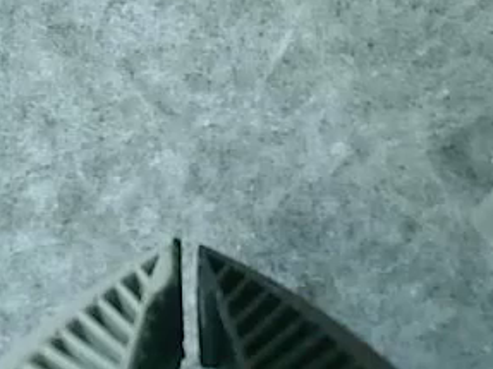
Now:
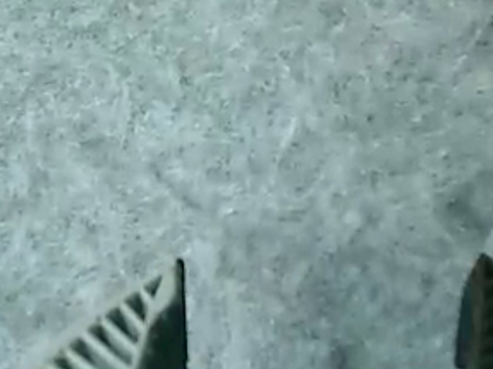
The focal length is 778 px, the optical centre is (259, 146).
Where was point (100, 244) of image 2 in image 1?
[58, 140]
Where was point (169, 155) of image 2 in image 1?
[145, 53]
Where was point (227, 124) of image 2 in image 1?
[214, 28]
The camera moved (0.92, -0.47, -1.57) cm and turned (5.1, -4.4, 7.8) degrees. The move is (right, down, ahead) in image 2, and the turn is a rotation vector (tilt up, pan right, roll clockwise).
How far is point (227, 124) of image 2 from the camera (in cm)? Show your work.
Same point in image 1: (214, 28)
Lens distortion: small
Corrected for the turn = (214, 28) rotated by (-5.1, 4.4, -7.8) degrees = (263, 101)
Parallax in x = 263 - 227 = 36 px
Pixels from centre = 263 - 259 = 4 px
Depth = (focal length * move right - pixels from centre * move ahead) / parallax = (778 * 0.92 - 4 * (-1.57)) / 36 = (715.76 - (-6.28)) / 36 = 722.04 / 36 = 20.1 cm
